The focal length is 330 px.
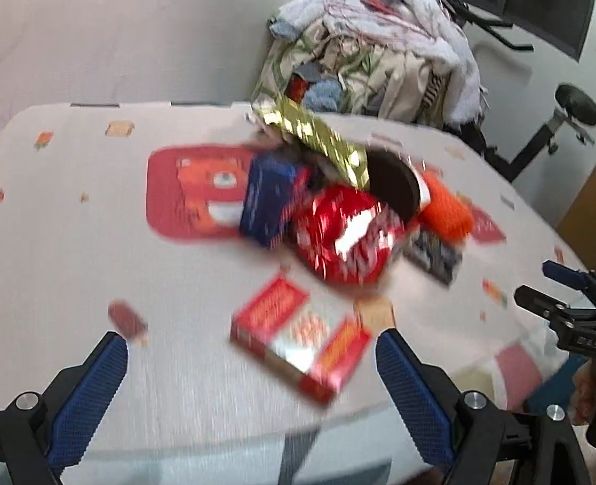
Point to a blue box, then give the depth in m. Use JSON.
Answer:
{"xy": [270, 198], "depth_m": 0.271}

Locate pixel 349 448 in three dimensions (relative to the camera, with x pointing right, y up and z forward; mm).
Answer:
(40, -140, 193)

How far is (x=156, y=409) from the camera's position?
0.176 meters

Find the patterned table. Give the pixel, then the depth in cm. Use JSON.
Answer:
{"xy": [38, 271], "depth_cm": 21.2}

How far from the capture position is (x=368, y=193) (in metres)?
0.321

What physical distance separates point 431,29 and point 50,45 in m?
1.209

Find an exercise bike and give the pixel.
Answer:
[533,149]

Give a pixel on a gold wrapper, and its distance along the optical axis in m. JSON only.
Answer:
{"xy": [318, 134], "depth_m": 0.271}

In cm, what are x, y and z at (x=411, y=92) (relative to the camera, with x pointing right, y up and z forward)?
(34.1, 42.4, 84.1)

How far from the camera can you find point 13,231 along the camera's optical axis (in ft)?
0.745

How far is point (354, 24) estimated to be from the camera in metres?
0.904

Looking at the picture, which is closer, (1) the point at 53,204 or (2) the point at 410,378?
(2) the point at 410,378

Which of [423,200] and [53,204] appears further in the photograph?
[423,200]

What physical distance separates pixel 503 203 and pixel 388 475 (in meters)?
0.542

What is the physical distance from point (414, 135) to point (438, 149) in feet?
0.199

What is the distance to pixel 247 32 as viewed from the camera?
1048 mm

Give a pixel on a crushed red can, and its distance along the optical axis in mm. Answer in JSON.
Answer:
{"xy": [350, 233], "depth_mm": 288}

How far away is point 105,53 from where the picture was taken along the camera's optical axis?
0.802 m

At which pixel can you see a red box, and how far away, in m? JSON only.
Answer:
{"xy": [300, 345], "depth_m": 0.212}

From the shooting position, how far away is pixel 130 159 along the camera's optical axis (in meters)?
0.355

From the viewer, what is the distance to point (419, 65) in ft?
2.656

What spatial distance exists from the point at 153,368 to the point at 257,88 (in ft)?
4.074

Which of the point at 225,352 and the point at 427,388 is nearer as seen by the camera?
the point at 427,388
